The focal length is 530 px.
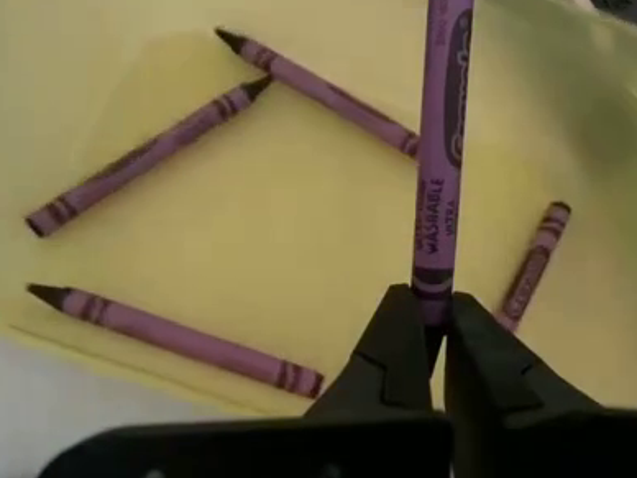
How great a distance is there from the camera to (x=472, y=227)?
204mm

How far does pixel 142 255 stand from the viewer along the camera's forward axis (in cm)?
20.7

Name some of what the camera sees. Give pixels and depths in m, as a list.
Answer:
- purple crayon (440, 127): 0.090 m

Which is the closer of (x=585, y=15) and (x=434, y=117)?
(x=434, y=117)

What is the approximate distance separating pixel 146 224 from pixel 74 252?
27mm

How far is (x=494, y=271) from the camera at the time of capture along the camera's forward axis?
199mm

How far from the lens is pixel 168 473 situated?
0.038 metres

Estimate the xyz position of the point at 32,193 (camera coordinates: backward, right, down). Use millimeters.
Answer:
(-212, -106, -17)

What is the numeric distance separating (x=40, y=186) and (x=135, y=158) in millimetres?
40

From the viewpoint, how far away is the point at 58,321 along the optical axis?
0.656ft

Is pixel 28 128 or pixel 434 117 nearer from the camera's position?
pixel 434 117

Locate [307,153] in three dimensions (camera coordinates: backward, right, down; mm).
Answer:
(-221, -4, -35)

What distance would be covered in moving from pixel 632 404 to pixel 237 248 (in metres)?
0.154

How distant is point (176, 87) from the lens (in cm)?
22.7

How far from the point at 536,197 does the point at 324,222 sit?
8.5 centimetres

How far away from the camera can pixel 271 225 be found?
21.2 centimetres

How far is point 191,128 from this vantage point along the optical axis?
0.208 meters

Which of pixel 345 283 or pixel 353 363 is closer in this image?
pixel 353 363
